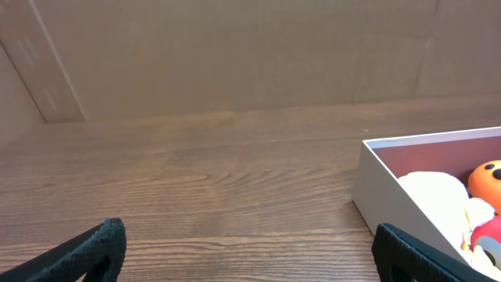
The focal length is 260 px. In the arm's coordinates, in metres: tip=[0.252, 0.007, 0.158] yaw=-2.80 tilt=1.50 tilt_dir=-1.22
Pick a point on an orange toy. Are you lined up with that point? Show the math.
Orange toy: at (484, 180)
Going straight down, the gripper lands: below the image
Gap right in the image: about 0.251 m
Gap up in the image: about 0.157 m
Image right, in the arm's axes = (cos(yaw), sin(yaw)) = (cos(-2.80), sin(-2.80)) = (-0.942, -0.335)
Image up, in the arm's axes = (-sin(yaw), cos(yaw)) = (0.335, -0.942)
Move = gap right * image right + gap up * image up = 0.251 * (-0.942, -0.335) + 0.157 * (0.335, -0.942) = (-0.184, -0.232) m
New position = tip + move = (0.252, 0.007) + (-0.184, -0.232) = (0.068, -0.225) m
Length of the move = sqrt((-0.184)^2 + (-0.232)^2) = 0.296 m
Lined up (within 0.02 m)? 0.296 >= 0.02, so no
